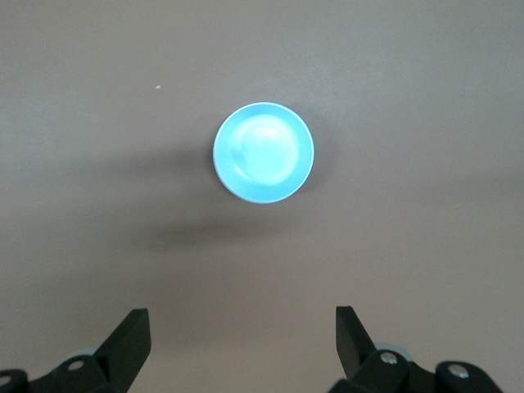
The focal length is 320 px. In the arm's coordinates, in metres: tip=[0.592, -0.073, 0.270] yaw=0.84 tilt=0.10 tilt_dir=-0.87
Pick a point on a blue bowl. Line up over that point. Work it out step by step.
Blue bowl: at (263, 149)
Spot straight below the gripper: (256, 201)
Gap right in the picture ~ 0.009 m
Gap up in the picture ~ 0.065 m
Picture right, in the arm's axes = (cos(yaw), sin(yaw)) = (cos(0.84), sin(0.84)) = (0.667, 0.745)
Picture up, in the arm's axes = (-sin(yaw), cos(yaw)) = (-0.745, 0.667)
Move = gap right * picture right + gap up * picture up = 0.009 * (0.667, 0.745) + 0.065 * (-0.745, 0.667) = (-0.042, 0.050) m
Goal = tip + move = (0.592, -0.073) + (-0.042, 0.050) = (0.550, -0.023) m
Distance to move = sqrt((-0.042)**2 + 0.050**2) = 0.065 m
Lined up before the move (within 0.02 m)? 0.065 >= 0.02, so no
